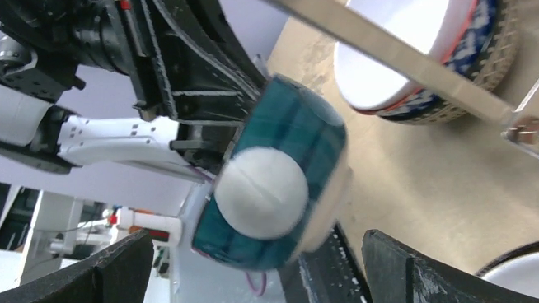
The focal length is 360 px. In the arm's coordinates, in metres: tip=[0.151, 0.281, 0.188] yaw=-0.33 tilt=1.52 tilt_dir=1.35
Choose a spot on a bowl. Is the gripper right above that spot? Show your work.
Bowl: pixel (425, 33)
Going straight down, the gripper lands at: (514, 291)
Error right in the image ≈ 0.054 m (as if seen from straight overhead; perspective puts the point's pixel left of the landing spot)
Error up in the image ≈ 0.119 m
Image right, in the arm's axes = (cos(yaw), sin(yaw)) = (cos(-0.33), sin(-0.33)) = (0.946, -0.324)
Image up, in the arm's axes = (-sin(yaw), cos(yaw)) = (0.324, 0.946)
Move = error right × image right + error up × image up = 0.054 × (0.946, -0.324) + 0.119 × (0.324, 0.946) = (0.090, 0.095) m
Goal = tip + move = (0.151, 0.281) + (0.090, 0.095) = (0.241, 0.376) m
Distance to move = √(0.090² + 0.095²) = 0.131 m
Lined up (within 0.02 m)? 0.131 ≥ 0.02, so no
